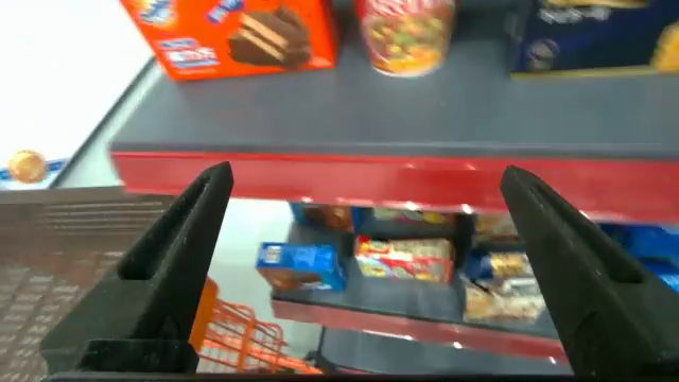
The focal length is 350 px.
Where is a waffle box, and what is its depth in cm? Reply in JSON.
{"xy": [215, 38], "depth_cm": 31.5}
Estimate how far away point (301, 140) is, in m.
0.28
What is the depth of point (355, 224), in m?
0.68
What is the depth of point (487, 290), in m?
0.46
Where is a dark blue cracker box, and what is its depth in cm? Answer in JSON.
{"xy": [298, 266], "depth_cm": 58.6}
